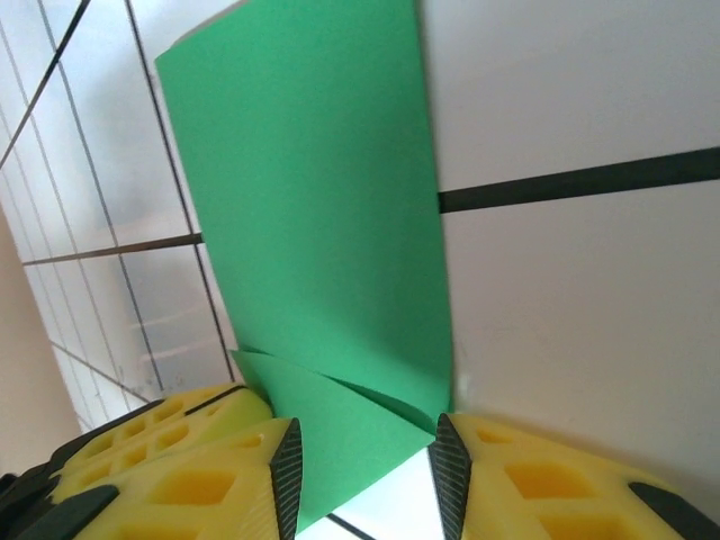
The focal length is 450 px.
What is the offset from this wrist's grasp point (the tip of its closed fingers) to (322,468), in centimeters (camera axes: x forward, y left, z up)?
(5.1, 1.4, -2.9)

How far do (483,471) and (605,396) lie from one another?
0.080 feet

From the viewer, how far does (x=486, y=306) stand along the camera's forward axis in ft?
0.28

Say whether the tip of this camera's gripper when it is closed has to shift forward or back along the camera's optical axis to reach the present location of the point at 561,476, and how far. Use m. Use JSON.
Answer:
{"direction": "back", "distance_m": 0.023}

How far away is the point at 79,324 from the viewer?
1.251 ft

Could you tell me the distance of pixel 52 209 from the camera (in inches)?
13.06

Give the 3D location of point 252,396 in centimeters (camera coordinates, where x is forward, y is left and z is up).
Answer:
(15.6, 3.8, -4.3)

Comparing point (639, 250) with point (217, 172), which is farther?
point (217, 172)

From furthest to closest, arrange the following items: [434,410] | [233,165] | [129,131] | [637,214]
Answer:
[129,131] → [233,165] → [434,410] → [637,214]

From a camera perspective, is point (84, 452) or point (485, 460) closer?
point (485, 460)

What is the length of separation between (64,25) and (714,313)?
0.26 m

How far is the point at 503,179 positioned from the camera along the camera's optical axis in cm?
7.4

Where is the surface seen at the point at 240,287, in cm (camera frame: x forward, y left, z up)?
(15.0, 4.0, -0.4)

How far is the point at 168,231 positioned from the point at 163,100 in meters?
0.05

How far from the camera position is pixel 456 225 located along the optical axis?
8.4 centimetres

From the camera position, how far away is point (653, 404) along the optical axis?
67 mm

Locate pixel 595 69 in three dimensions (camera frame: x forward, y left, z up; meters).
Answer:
(0.060, -0.032, 0.028)

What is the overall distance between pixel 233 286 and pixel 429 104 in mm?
99

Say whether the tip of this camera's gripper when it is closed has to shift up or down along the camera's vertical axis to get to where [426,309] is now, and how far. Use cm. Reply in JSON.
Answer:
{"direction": "up", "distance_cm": 2.7}

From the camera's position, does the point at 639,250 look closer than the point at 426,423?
Yes

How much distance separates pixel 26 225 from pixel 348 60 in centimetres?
47.7

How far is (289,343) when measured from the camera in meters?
0.14

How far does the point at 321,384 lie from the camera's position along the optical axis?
0.13 m

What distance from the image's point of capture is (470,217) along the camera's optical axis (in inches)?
3.18

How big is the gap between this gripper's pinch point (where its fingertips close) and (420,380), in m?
0.02

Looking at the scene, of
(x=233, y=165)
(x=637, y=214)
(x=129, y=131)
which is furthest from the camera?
(x=129, y=131)

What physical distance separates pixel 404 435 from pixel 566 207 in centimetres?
7.0
